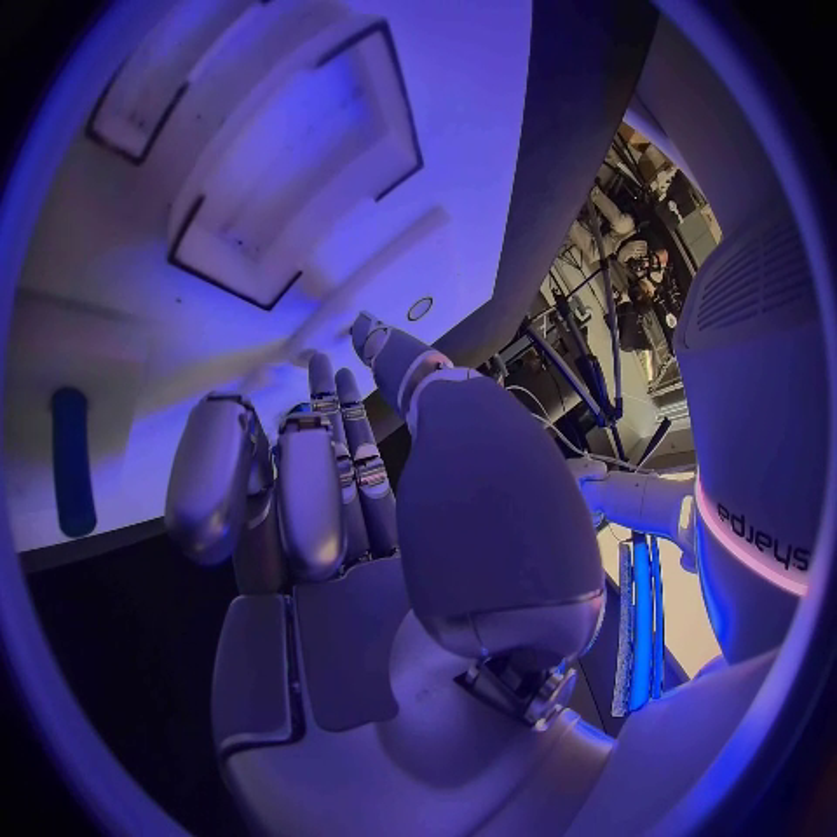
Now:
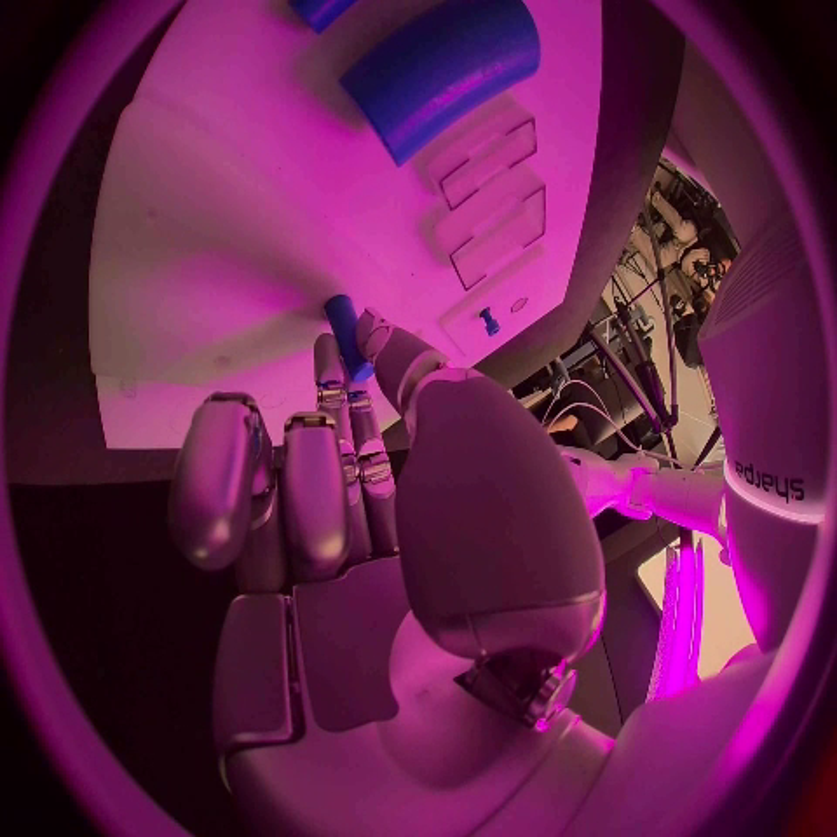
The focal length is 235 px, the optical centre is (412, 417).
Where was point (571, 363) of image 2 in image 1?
[508, 357]
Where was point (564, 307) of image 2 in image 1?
[494, 303]
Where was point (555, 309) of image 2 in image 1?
[484, 306]
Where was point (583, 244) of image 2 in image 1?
[517, 217]
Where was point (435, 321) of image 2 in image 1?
[277, 353]
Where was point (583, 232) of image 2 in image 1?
[517, 197]
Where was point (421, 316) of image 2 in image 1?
[246, 352]
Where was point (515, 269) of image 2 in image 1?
[399, 253]
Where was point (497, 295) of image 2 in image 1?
[377, 298]
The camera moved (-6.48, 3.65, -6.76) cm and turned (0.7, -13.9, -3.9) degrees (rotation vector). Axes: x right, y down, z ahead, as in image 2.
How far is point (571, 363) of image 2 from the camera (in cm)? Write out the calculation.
Same point in image 1: (508, 357)
Lens distortion: too large to triangulate
Depth: about 117.9 cm
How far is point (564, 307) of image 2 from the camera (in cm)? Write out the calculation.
Same point in image 1: (494, 303)
Lens distortion: too large to triangulate
Depth: about 31.9 cm
